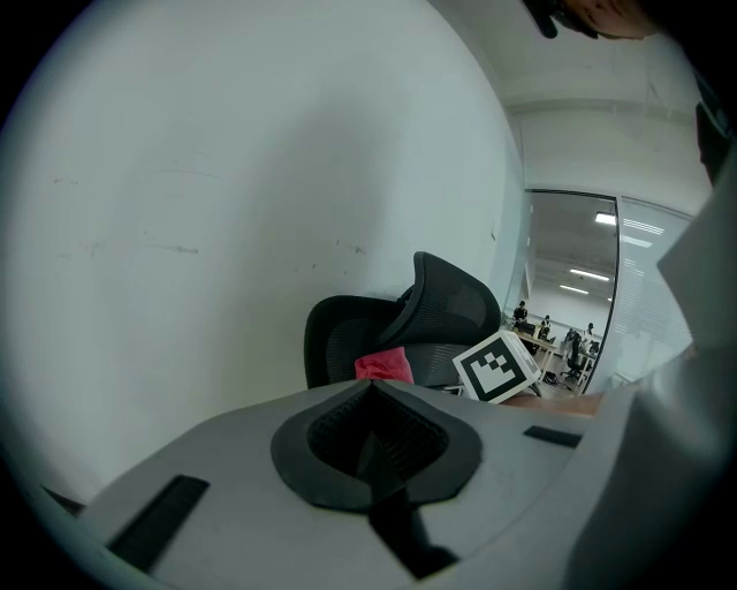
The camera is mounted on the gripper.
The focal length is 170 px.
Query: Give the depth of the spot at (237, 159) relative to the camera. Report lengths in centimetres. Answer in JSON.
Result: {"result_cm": 16.8}
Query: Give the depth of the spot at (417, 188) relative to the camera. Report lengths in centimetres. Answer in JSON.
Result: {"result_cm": 38.2}
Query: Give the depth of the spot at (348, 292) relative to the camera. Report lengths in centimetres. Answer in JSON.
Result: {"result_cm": 32.8}
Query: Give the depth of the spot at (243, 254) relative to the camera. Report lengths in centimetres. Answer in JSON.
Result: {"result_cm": 20.7}
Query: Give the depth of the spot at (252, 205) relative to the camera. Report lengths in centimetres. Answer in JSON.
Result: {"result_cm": 19.9}
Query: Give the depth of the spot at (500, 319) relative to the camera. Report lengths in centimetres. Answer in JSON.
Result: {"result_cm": 37.6}
